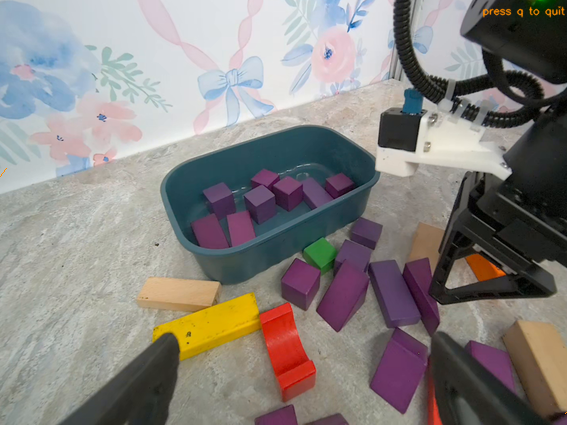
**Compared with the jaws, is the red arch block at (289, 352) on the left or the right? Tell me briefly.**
Hmm, left.

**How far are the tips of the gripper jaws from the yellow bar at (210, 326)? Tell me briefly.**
Around 6.8 inches to the yellow bar at (210, 326).

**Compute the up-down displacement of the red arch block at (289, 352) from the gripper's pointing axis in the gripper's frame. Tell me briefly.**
Estimate: 4.7 inches down.

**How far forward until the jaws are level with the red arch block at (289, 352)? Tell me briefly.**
Roughly 3.0 inches.

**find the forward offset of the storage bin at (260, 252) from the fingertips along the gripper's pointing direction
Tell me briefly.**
5.5 inches from the fingertips.

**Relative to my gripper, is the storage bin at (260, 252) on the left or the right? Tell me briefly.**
Left, no doubt.

